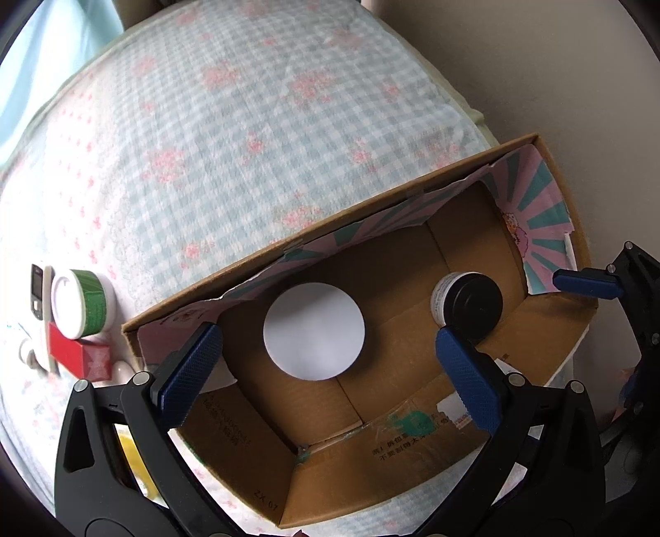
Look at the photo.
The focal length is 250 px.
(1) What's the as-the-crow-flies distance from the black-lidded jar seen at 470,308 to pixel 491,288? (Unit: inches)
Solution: 0.9 inches
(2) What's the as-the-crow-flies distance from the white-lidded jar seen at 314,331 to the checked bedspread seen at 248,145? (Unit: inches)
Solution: 6.8 inches
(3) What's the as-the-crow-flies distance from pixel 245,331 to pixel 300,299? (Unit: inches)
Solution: 2.7 inches
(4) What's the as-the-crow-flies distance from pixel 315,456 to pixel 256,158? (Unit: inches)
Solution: 10.7 inches
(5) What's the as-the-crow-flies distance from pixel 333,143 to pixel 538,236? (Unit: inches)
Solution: 8.3 inches
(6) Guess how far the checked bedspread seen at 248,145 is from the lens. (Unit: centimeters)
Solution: 21.4 centimeters
